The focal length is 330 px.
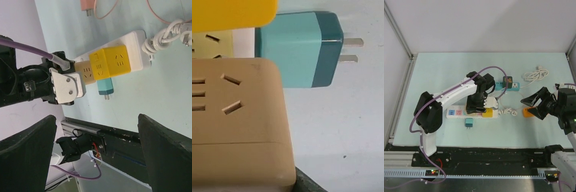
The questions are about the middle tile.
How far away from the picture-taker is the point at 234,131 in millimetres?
115

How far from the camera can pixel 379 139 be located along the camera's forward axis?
32.2cm

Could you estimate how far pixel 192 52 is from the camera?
0.562ft

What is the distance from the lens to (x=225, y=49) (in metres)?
0.174

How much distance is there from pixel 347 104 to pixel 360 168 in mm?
115

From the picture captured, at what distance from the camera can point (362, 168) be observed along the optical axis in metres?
0.360

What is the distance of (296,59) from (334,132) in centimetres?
12.5

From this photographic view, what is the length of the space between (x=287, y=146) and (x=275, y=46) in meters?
0.083

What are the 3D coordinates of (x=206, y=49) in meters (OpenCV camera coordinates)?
(-0.044, -0.025, 0.172)

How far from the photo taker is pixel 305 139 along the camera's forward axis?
0.304 meters

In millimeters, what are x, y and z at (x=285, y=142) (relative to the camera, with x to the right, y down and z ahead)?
(-1, 17, 119)

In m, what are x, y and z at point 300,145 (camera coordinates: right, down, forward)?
(0.010, 0.047, 0.310)

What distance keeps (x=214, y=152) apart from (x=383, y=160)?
276 millimetres

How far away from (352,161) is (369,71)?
0.415ft

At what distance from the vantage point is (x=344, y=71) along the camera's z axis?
0.247 meters

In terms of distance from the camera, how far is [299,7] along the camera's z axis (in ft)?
0.657

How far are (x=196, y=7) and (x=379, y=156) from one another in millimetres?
293

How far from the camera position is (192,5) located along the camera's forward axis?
88 millimetres
